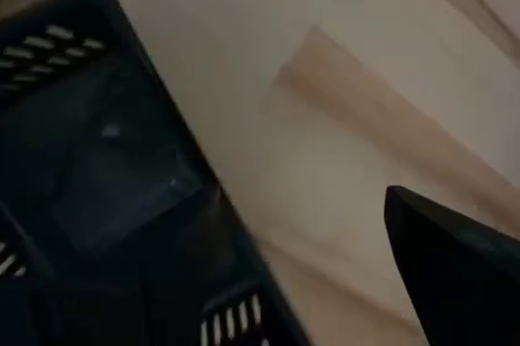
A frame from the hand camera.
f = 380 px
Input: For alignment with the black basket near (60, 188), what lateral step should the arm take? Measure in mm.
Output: 100 mm left, approximately.
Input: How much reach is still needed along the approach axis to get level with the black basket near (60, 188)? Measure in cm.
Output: About 4.6 cm along the axis.
